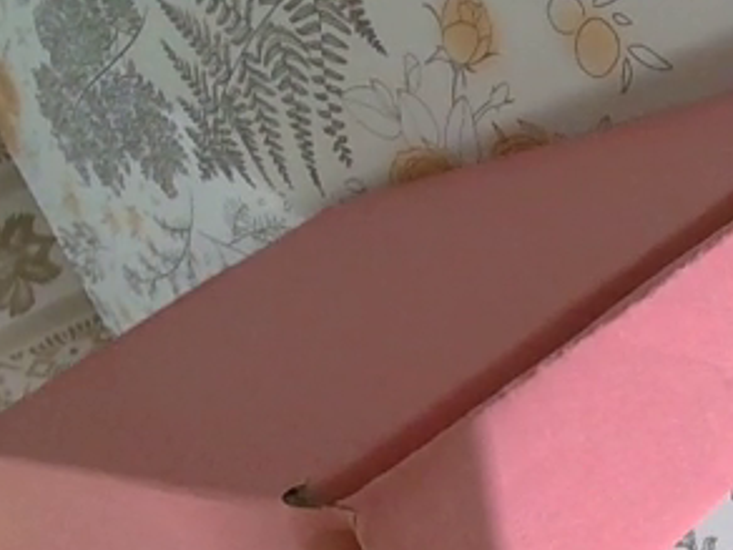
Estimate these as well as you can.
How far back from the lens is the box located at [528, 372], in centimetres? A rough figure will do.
about 10 centimetres
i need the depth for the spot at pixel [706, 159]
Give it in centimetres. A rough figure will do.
about 15 centimetres
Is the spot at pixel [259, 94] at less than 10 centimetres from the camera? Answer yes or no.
no
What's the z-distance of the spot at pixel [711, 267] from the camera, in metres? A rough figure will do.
about 0.11 metres
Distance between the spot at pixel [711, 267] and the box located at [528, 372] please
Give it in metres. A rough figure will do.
about 0.03 metres
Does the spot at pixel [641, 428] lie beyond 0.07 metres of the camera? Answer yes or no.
yes
